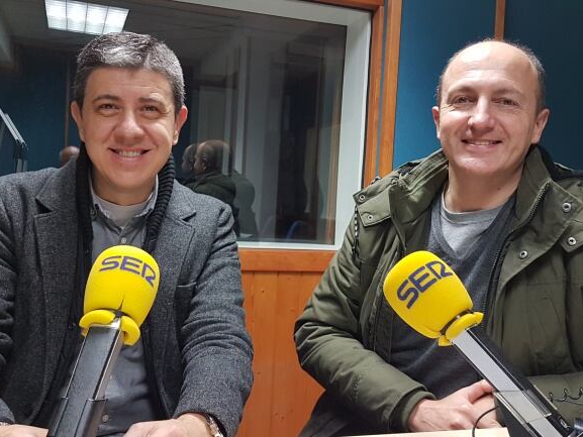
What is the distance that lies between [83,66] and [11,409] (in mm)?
728

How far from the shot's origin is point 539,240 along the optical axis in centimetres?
142

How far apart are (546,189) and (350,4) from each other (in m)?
1.51

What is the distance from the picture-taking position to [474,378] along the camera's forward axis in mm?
1459

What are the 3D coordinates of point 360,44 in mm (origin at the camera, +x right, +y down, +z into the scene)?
(300, -759, 2818)

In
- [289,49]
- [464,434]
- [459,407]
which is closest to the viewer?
[464,434]

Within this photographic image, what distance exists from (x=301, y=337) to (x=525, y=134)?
0.73m

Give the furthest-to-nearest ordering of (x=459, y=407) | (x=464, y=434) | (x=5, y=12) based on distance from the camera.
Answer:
(x=5, y=12) > (x=459, y=407) > (x=464, y=434)

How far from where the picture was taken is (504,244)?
145cm

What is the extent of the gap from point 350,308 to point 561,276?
0.50 metres

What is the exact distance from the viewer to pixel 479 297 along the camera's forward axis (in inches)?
58.2

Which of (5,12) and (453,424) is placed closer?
(453,424)

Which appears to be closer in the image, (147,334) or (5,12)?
(147,334)

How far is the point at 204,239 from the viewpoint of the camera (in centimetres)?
146

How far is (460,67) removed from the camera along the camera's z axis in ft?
5.09

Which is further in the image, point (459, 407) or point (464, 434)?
point (459, 407)

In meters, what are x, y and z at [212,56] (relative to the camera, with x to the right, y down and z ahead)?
(-0.33, -0.68, 2.70)

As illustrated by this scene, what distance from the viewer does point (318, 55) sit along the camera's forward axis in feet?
9.52

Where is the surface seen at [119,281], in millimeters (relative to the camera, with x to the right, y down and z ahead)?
(-214, 78, 803)

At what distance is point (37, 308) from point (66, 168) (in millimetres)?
317

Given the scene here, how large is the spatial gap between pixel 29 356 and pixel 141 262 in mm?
572

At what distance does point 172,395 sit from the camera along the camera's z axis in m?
1.38

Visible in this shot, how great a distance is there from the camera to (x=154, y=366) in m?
1.37
